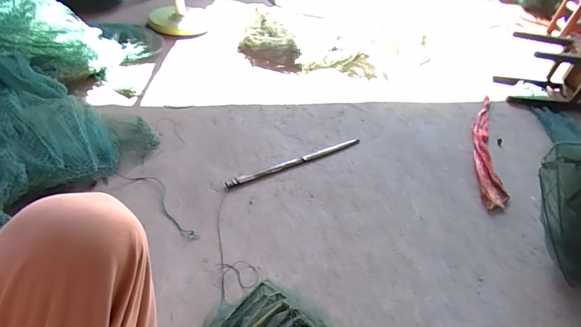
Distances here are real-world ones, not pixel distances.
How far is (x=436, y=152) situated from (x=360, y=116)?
30.1 cm

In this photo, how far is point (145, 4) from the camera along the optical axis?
1.75m

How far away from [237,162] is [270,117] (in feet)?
0.79

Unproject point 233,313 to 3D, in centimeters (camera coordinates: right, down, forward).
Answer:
(-10.7, 28.1, 63.1)

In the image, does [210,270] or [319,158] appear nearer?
[210,270]

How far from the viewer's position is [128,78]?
3.983 feet

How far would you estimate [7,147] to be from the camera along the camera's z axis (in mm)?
758

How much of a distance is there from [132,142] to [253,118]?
391 mm

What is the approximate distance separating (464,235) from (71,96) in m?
1.19

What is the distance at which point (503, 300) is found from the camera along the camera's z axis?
2.545 feet

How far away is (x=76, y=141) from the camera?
89.2 cm

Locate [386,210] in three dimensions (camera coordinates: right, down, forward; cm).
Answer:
(26.7, 13.0, 93.8)

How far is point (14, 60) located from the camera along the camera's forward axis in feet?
3.11

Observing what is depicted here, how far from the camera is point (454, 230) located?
914 millimetres

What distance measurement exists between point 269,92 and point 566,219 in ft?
3.73

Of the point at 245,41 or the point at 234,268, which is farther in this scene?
the point at 245,41

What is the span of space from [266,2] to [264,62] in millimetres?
900

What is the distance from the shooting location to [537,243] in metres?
0.91

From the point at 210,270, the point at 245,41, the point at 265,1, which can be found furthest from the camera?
the point at 265,1

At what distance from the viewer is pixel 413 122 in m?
1.29

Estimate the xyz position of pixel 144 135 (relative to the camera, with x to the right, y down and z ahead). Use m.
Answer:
(-0.444, -0.087, 1.022)

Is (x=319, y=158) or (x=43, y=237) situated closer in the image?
(x=43, y=237)

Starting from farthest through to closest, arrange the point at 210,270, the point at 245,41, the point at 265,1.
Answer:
1. the point at 265,1
2. the point at 245,41
3. the point at 210,270
